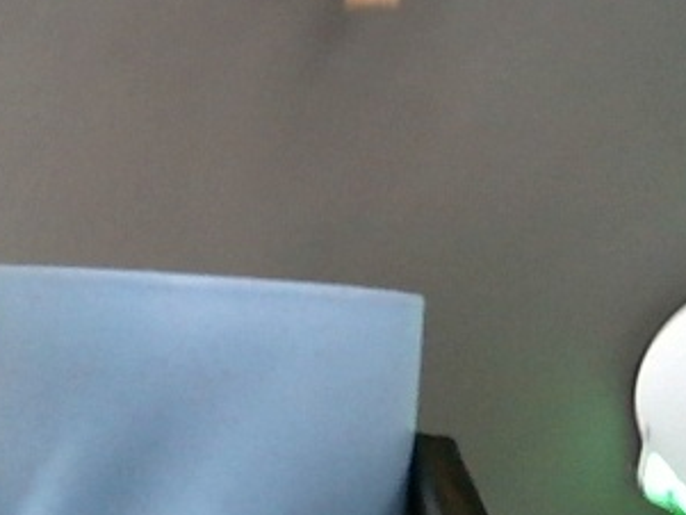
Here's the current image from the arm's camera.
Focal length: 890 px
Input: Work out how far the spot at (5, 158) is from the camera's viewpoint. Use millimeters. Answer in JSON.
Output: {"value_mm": 489}
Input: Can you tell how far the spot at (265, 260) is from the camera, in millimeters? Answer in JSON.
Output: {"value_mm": 532}
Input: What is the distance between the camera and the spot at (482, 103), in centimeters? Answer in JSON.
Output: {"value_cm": 51}
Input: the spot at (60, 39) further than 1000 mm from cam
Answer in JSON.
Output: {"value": false}
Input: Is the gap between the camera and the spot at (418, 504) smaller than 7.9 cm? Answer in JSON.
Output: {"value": false}
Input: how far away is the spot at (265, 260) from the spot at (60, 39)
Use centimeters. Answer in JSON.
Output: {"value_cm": 18}
